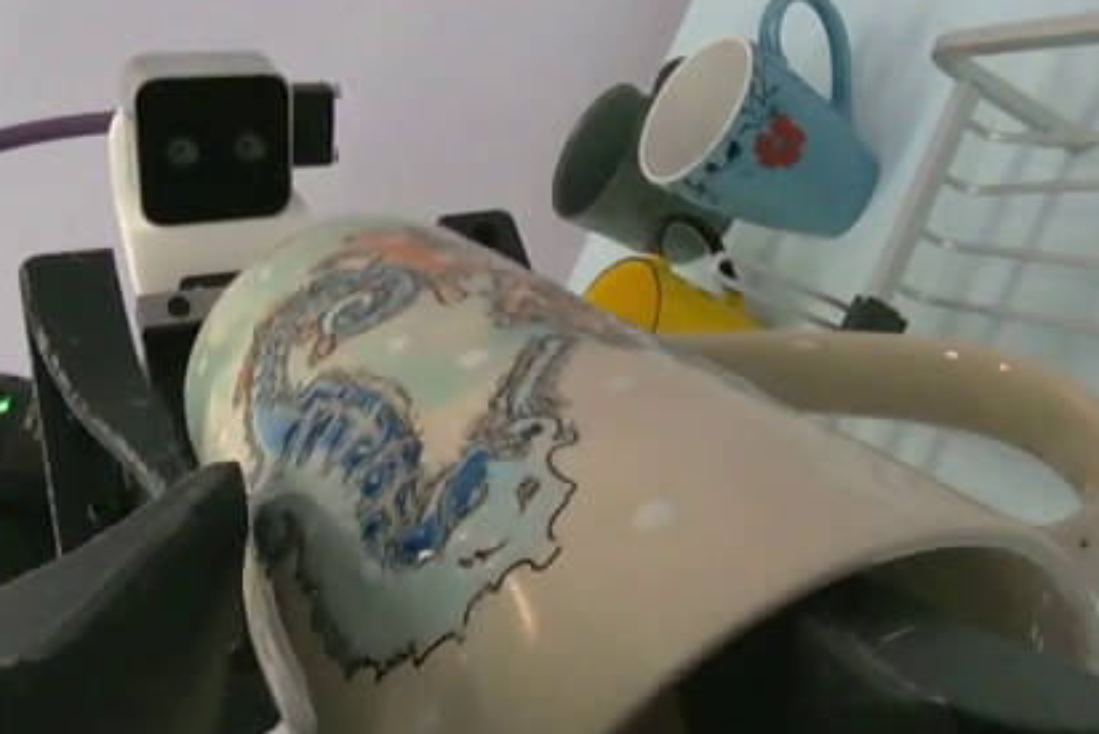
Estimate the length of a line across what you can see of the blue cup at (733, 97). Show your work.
Real size ≈ 9.7 cm
Edges: (663, 83), (851, 121)
Apparent size = √((851 − 663)² + (121 − 83)²) = 192 px
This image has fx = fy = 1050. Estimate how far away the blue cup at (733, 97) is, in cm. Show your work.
Distance = focal length × real size ÷ apparent size = 1050 × 9.7 ÷ 192 = 53.0 cm
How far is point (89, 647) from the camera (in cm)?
8.3
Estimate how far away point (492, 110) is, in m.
0.828
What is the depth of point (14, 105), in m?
0.717
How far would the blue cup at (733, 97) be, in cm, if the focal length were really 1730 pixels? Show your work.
Distance = focal length × real size ÷ apparent size = 1730 × 9.7 ÷ 192 = 87.4 cm
